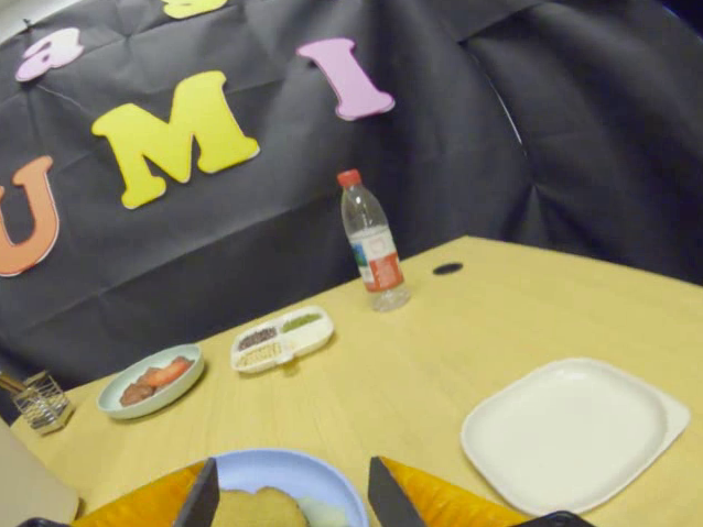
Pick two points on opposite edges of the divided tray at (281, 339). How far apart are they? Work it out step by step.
Physical size ≈ 16.5 cm
Edge pixels: (231, 361), (330, 319)
Size in the image = sqrt((330 - 231)^2 + (361 - 319)^2) = 108 px
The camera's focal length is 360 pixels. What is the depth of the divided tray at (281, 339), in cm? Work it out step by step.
Depth = focal length * physical size / size in the image = 360 * 16.5 / 108 = 55.0 cm
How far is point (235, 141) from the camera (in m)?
0.747
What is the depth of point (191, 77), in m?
0.682
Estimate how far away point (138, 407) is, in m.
0.439
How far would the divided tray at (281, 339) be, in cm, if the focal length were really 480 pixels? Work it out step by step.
Depth = focal length * physical size / size in the image = 480 * 16.5 / 108 = 73.3 cm
